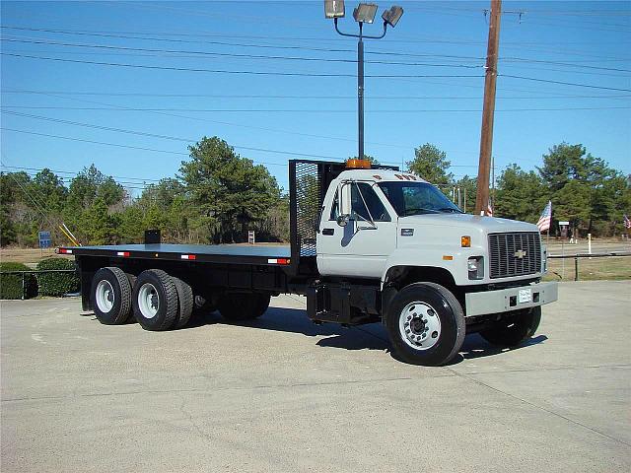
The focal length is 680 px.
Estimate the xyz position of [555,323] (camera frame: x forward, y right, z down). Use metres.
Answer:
(12.60, 4.47, 1.62)

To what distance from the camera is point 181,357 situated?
9656mm

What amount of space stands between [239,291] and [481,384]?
546 cm

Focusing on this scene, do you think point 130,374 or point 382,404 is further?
point 130,374

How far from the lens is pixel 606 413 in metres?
6.57

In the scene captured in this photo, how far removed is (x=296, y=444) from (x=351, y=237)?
14.2 feet

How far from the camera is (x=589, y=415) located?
649 centimetres

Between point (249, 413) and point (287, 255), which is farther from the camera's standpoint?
point (287, 255)

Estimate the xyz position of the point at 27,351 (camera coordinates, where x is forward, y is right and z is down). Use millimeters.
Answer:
(10234, -4360, 1736)

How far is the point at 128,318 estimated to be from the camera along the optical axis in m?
13.1

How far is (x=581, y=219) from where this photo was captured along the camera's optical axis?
66.9m

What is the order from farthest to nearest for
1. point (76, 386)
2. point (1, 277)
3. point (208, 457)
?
point (1, 277)
point (76, 386)
point (208, 457)

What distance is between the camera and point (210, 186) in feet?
198

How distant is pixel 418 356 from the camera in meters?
8.70

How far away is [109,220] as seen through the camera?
161 feet

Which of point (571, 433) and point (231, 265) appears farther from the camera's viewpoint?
point (231, 265)

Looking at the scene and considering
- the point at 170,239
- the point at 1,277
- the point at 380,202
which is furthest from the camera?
the point at 170,239

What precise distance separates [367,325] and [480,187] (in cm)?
541

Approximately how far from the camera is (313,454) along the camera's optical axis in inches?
212

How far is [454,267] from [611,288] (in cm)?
1238

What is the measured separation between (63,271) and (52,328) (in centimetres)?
617

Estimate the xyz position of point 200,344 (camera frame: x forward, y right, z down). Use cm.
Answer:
(1079, -183, 172)

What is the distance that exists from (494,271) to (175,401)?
4253mm
